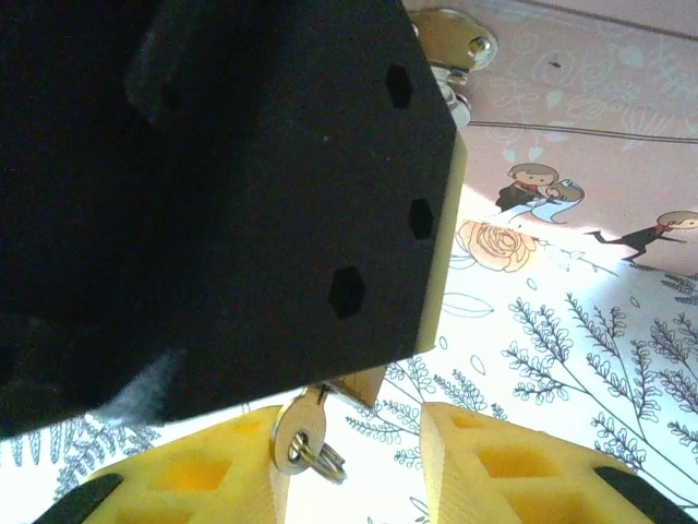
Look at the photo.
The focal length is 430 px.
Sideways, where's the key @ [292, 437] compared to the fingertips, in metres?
0.012 left
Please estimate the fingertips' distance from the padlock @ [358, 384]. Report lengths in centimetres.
1.5
